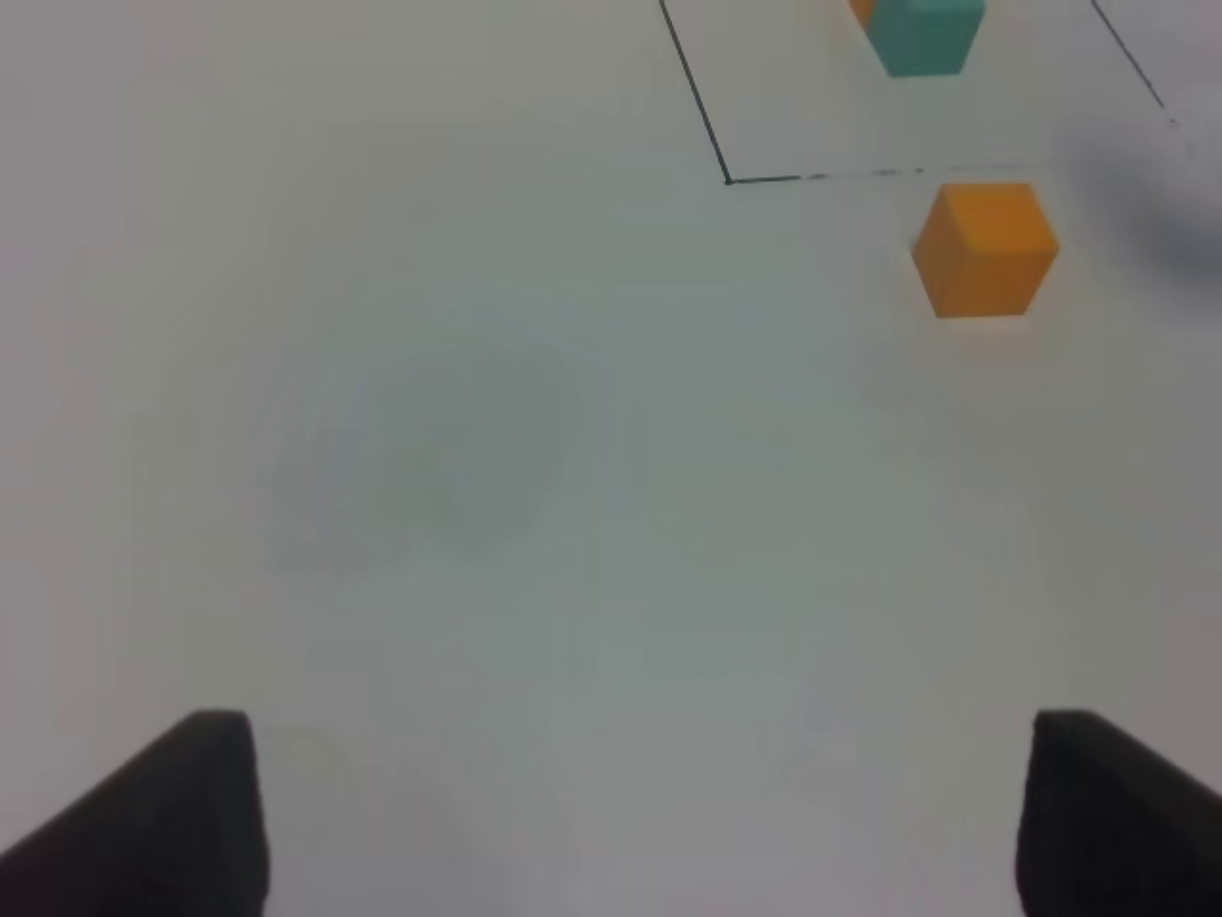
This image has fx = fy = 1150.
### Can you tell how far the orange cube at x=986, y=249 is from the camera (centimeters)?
~46.6 cm

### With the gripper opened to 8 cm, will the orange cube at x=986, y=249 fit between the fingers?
Yes

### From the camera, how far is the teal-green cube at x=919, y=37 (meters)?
~0.575 m

